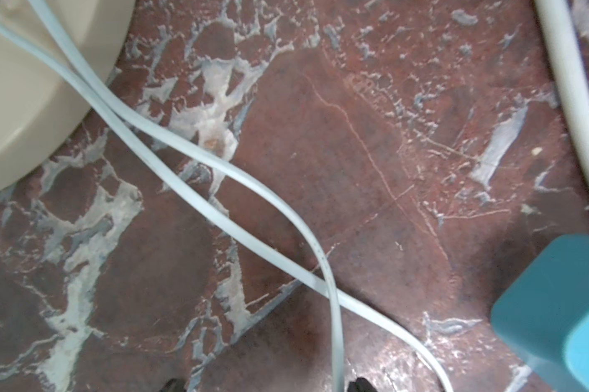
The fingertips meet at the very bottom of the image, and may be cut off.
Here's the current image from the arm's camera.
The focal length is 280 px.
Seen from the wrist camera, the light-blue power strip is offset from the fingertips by 95 millimeters right.
